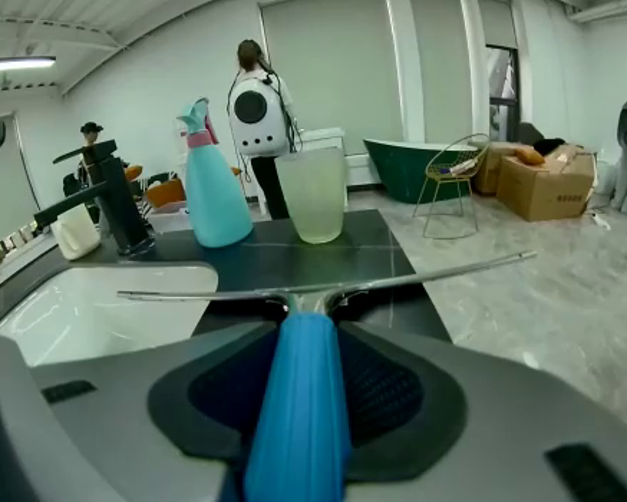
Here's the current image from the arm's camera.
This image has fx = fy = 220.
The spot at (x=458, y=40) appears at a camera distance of 1.59 m.
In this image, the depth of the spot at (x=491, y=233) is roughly 1.42 m.
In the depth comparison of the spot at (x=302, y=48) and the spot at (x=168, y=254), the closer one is the spot at (x=168, y=254).
